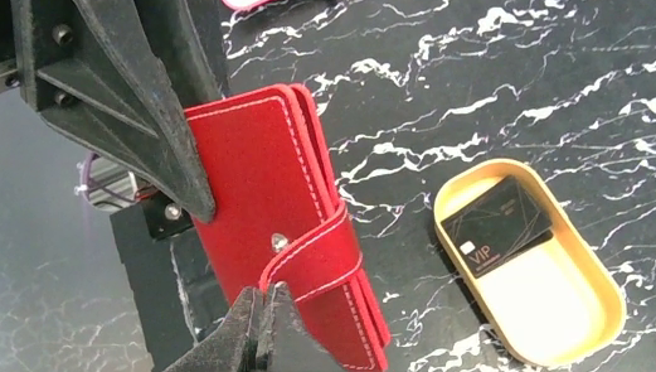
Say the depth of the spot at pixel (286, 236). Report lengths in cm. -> About 18.9 cm
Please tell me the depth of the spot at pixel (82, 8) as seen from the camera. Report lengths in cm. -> About 16.1 cm
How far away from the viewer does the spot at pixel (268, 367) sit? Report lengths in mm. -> About 85 mm
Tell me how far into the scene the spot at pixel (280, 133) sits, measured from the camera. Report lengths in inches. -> About 6.6 in
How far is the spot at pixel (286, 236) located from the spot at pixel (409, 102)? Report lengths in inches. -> About 17.7 in
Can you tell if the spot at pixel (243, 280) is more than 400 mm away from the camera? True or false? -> False
